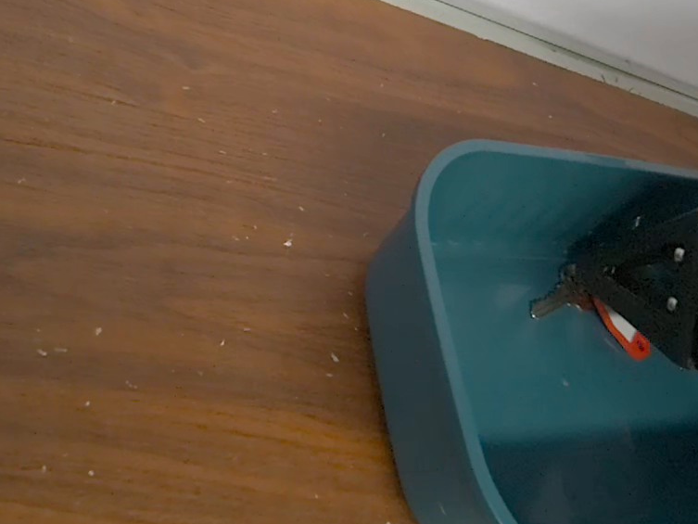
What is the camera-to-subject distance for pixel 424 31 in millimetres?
396

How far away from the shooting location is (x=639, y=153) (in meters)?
0.453

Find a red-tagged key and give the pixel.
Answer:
[621,332]

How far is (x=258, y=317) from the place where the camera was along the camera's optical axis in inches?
10.39

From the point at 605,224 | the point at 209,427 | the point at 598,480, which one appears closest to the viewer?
the point at 209,427

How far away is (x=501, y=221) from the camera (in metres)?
0.325

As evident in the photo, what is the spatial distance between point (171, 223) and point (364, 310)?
95mm

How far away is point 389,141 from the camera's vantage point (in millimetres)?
344

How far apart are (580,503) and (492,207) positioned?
0.134 meters

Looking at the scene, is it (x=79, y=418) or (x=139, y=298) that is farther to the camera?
(x=139, y=298)

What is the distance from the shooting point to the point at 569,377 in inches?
12.94

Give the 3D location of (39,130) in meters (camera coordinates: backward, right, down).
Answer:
(-0.249, -0.130, -0.051)

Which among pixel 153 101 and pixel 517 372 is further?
pixel 517 372

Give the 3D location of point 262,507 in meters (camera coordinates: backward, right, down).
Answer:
(-0.235, -0.034, 0.086)

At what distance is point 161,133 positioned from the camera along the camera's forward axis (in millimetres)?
277

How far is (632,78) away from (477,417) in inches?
12.78

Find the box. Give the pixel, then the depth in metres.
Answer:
(394, 402), 0.252 metres

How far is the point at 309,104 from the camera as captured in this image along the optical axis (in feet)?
1.071

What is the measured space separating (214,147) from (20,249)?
3.83 inches
